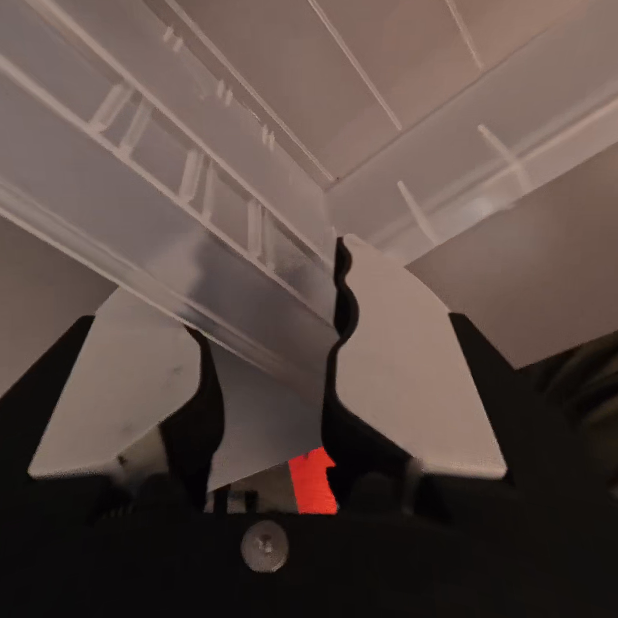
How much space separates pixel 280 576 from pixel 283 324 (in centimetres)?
6.8

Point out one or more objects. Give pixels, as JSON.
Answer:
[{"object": "clear plastic bin", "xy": [119, 180]}]

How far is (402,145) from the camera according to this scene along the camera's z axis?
16.0 centimetres

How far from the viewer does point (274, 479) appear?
7.396 feet

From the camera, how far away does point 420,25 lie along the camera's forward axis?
0.436 feet

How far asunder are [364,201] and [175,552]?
13.7 cm

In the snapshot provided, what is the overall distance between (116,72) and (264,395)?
23.9 cm

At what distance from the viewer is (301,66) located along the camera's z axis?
5.42 inches

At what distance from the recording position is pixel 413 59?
0.141 metres

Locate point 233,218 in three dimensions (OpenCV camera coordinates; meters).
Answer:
(-0.022, -0.026, 0.111)

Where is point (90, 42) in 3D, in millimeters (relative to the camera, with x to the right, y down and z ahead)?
(-54, -65, 88)

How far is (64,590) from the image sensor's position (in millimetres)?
48

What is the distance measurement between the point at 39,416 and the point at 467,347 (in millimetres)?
82

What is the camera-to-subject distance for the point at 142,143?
0.296 feet

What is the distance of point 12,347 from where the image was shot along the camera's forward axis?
231 mm
